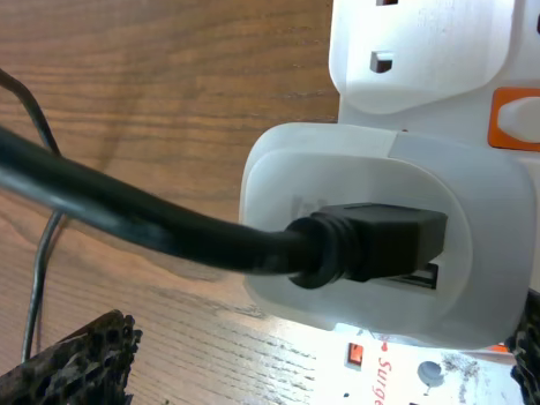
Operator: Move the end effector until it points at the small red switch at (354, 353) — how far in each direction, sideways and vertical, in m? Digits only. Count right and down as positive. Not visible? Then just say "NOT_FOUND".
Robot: 0.016, 0.022
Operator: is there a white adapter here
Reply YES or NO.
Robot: YES.
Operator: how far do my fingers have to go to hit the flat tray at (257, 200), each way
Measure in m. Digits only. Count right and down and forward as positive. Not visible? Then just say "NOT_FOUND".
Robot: NOT_FOUND
